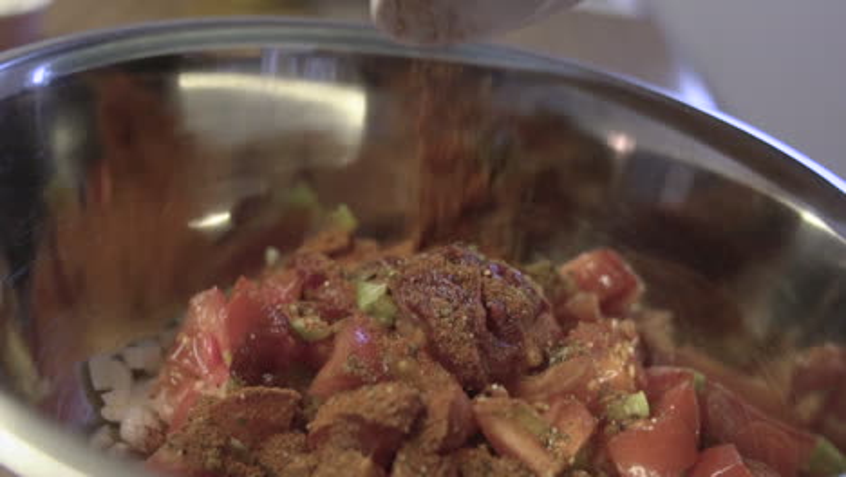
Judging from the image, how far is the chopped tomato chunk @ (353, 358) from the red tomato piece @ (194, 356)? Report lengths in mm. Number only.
50
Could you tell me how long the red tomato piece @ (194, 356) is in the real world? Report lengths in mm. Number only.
37
